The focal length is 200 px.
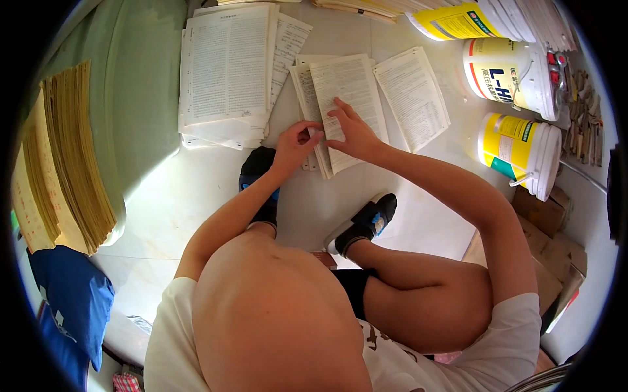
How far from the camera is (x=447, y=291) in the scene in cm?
22.1

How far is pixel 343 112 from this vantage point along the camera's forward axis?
424 mm

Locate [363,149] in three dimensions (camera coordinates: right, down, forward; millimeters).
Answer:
(91, -91, 387)

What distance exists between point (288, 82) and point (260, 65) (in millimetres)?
80

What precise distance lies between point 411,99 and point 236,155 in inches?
20.80

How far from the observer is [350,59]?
0.428 m

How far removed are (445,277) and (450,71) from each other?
806mm

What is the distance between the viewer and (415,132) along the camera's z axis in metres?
0.565

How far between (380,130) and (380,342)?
0.502 meters

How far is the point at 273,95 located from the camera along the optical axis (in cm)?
42.2

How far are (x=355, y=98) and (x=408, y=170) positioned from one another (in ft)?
0.867

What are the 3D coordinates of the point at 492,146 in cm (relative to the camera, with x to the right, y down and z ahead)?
(72.8, -20.3, 58.4)

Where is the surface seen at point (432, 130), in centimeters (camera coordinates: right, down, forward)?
(38.6, -22.1, 57.6)

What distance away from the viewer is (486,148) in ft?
2.018

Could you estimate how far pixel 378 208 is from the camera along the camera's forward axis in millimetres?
590

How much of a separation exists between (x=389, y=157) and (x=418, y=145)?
324mm

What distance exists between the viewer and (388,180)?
60.5 cm

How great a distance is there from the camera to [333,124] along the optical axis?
1.628ft
